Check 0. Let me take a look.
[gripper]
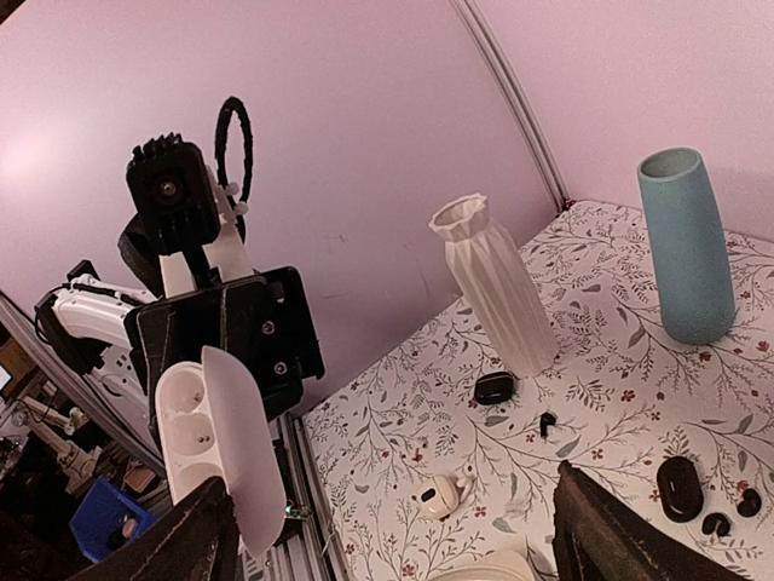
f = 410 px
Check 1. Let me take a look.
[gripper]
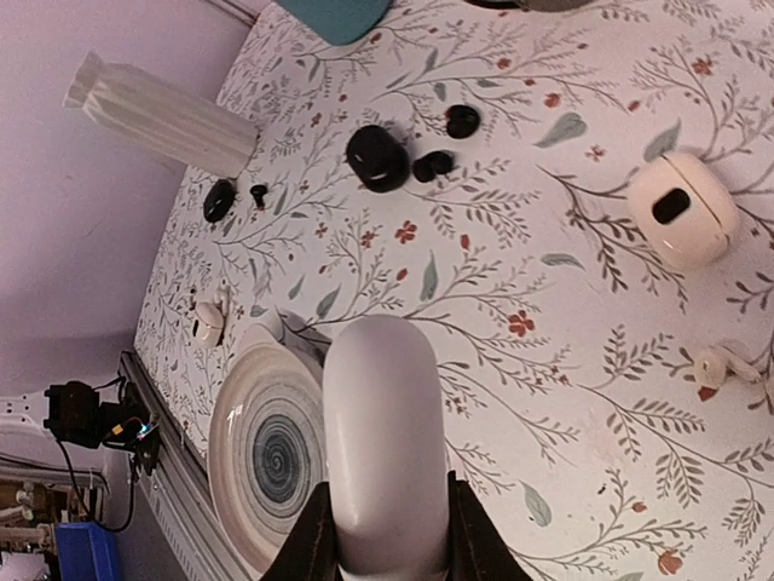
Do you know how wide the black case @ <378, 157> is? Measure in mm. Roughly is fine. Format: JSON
{"estimate_mm": 37}
